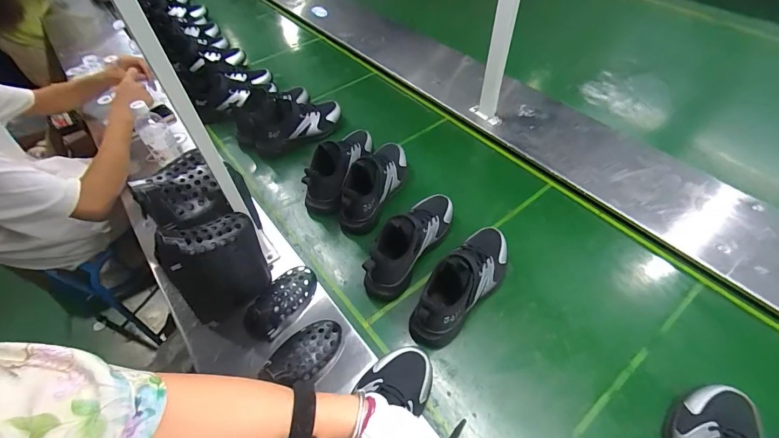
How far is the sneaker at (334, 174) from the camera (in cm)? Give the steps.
Edge pixels: (361, 129), (312, 212)
Physical span parallel to the image plane ~ 22.0 cm
Span in the image = sqrt((361 - 312)**2 + (212 - 129)**2) = 96 px
Focal length ~ 360 px
Depth = focal length * physical span / span in the image = 360 * 22.0 / 96 = 82.5 cm
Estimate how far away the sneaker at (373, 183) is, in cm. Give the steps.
Edge pixels: (396, 143), (342, 229)
Physical span parallel to the image plane ~ 22.4 cm
Span in the image = sqrt((396 - 342)**2 + (229 - 143)**2) = 102 px
Depth = focal length * physical span / span in the image = 360 * 22.4 / 102 = 79.1 cm
